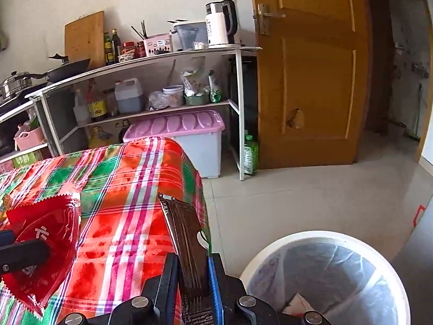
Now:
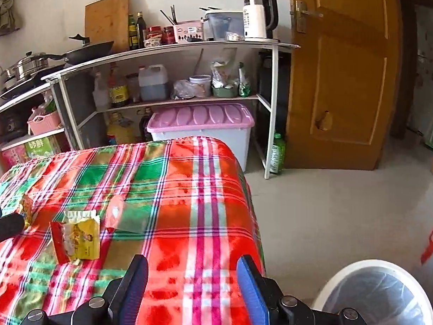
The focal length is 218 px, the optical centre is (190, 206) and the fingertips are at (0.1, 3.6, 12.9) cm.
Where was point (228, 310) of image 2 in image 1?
[141, 265]
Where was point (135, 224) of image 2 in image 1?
[85, 207]
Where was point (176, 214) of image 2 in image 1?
[117, 197]
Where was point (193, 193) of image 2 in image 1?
[133, 181]
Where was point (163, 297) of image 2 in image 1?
[93, 256]
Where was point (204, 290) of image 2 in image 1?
[124, 250]
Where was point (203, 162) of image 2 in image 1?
[149, 157]
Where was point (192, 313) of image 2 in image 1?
[111, 268]
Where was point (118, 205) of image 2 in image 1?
[76, 195]
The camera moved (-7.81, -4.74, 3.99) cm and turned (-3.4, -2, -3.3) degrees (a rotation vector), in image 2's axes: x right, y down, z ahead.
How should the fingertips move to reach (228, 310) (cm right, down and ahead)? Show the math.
Same point in image 1: (141, 265)
Lens distortion: too large to triangulate
Depth by eye ≈ 17.3 cm
Right of the camera ≈ 3.3 cm
Down from the camera ≈ 9.1 cm
Offset = (right, down, depth) - fingertips = (3.3, 9.1, 17.3) - (0.1, 3.6, 12.9) = (3.2, 5.5, 4.4) cm
If I closed now, would that point be between the fingertips? no
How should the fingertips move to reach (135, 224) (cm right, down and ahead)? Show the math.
Same point in image 1: (85, 207)
Lens distortion: too large to triangulate
Depth by eye ≈ 25.9 cm
Right of the camera ≈ -6.8 cm
Down from the camera ≈ 2.2 cm
Offset = (right, down, depth) - fingertips = (-6.8, 2.2, 25.9) - (0.1, 3.6, 12.9) = (-6.9, -1.4, 13.0) cm
If I closed now, would that point be between the fingertips? no
